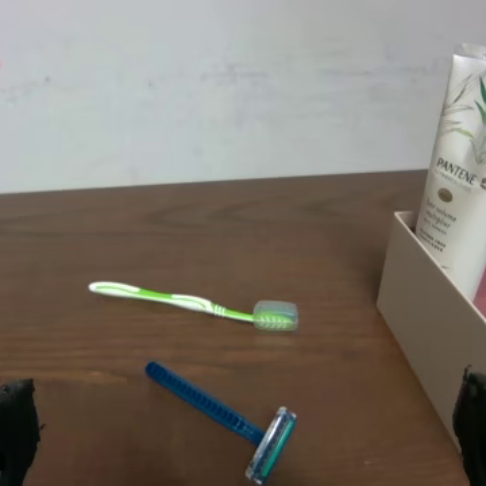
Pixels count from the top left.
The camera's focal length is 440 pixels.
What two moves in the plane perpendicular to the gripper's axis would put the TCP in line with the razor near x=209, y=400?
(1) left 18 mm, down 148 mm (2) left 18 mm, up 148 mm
1
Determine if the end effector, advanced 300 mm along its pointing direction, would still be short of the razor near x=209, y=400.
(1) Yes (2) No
2
